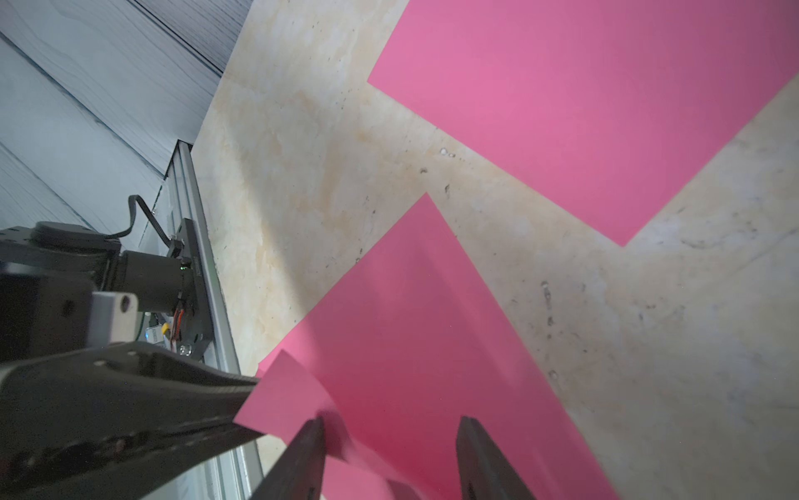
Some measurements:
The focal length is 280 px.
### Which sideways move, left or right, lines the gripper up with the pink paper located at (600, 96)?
right

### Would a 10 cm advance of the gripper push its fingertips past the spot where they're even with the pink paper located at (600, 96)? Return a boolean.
true

